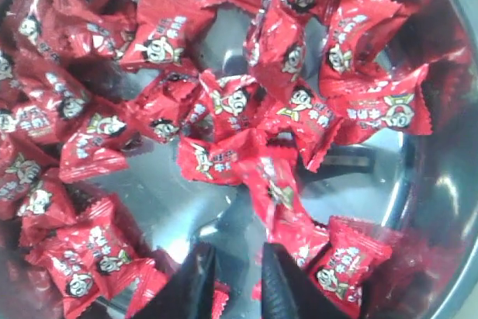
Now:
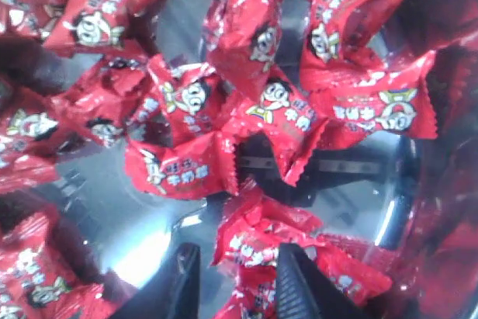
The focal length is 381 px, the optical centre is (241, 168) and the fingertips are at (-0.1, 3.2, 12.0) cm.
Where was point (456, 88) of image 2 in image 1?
[447, 94]
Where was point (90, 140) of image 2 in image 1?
[149, 138]
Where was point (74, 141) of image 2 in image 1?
[134, 141]
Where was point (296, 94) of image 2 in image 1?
[317, 98]
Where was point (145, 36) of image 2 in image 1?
[194, 55]
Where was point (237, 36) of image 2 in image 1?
[272, 54]
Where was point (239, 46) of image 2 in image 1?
[274, 61]
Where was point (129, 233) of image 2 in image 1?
[177, 216]
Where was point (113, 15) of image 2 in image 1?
[175, 39]
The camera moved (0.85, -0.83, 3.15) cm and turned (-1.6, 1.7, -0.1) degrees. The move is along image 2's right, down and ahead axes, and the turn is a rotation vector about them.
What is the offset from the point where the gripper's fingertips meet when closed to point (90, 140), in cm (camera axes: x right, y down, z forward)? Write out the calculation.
Match in image 1: (149, 138)
Lens distortion: small
With the camera's turn undone = (149, 138) rotated by (1.6, -1.7, 0.1) degrees = (137, 127)
Parallax in x = 137 - 90 = 47 px
Pixels from centre = 137 - 241 = -104 px
Depth = (focal length * move right - pixels from centre * move ahead) / parallax = (381 * 0.85 - (-104) * 3.15) / 47 = (323.85 - (-327.6)) / 47 = 651.45 / 47 = 13.9 cm
Right of the camera = (x - centre x) * depth / focal length = (90 - 241) * 13.9 / 381 = -5.5 cm
Down from the camera = (y - centre y) * depth / focal length = (140 - 168) * 13.9 / 381 = -1.0 cm
From the fingertips = (right, down, depth) - fingertips = (-5.5, -1.0, 13.9) - (-0.1, 3.2, 12.0) = (-5.4, -4.2, 1.9) cm
Between the fingers? no
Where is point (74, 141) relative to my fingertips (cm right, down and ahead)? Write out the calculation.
Match in image 1: (134, 141)
Lens distortion: small
With the camera's turn undone = (134, 141) rotated by (1.6, -1.7, 0.1) degrees = (121, 130)
Parallax in x = 121 - 74 = 47 px
Pixels from centre = 121 - 241 = -120 px
Depth = (focal length * move right - pixels from centre * move ahead) / parallax = (381 * 0.85 - (-120) * 3.15) / 47 = (323.85 - (-378)) / 47 = 701.85 / 47 = 14.9 cm
Right of the camera = (x - centre x) * depth / focal length = (74 - 241) * 14.9 / 381 = -6.5 cm
Down from the camera = (y - centre y) * depth / focal length = (141 - 168) * 14.9 / 381 = -1.1 cm
From the fingertips = (right, down, depth) - fingertips = (-6.5, -1.1, 14.9) - (-0.1, 3.2, 12.0) = (-6.4, -4.3, 2.9) cm
Between the fingers? no
